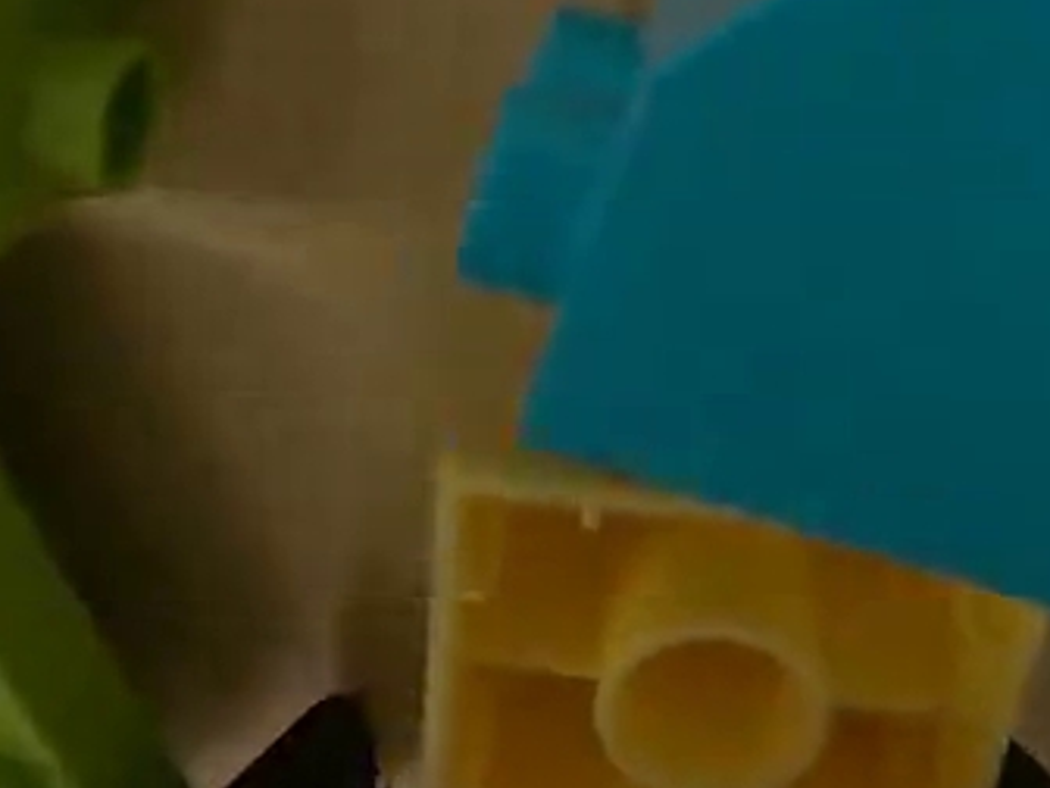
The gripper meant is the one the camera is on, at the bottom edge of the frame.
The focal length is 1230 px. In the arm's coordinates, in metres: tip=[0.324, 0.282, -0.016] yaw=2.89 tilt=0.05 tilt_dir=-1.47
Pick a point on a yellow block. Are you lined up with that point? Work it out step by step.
Yellow block: at (695, 752)
Where the gripper would land: (633, 755)
Offset right in the image ≈ 0.003 m
Offset up in the image ≈ 0.020 m
Image right, in the arm's axes = (cos(yaw), sin(yaw)) = (cos(2.89), sin(2.89)) = (-0.969, 0.249)
Image up, in the arm's axes = (-sin(yaw), cos(yaw)) = (-0.249, -0.969)
Move = offset right · image right + offset up · image up = 0.003 · (-0.969, 0.249) + 0.020 · (-0.249, -0.969) = (-0.008, -0.019) m
Goal = tip + move = (0.324, 0.282) + (-0.008, -0.019) = (0.316, 0.263) m
Distance to move = √((-0.008)² + (-0.019)²) = 0.021 m
Lined up (within 0.02 m)? 0.021 ≥ 0.02, so no
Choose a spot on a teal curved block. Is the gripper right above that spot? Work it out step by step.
Teal curved block: at (1039, 207)
Where the gripper would land: (633, 755)
Offset right in the image ≈ 0.015 m
Offset up in the image ≈ 0.054 m
Image right, in the arm's axes = (cos(yaw), sin(yaw)) = (cos(2.89), sin(2.89)) = (-0.969, 0.249)
Image up, in the arm's axes = (-sin(yaw), cos(yaw)) = (-0.249, -0.969)
Move = offset right · image right + offset up · image up = 0.015 · (-0.969, 0.249) + 0.054 · (-0.249, -0.969) = (-0.028, -0.049) m
Goal = tip + move = (0.324, 0.282) + (-0.028, -0.049) = (0.296, 0.233) m
Distance to move = √((-0.028)² + (-0.049)²) = 0.056 m
Lined up (within 0.02 m)? 0.056 ≥ 0.02, so no
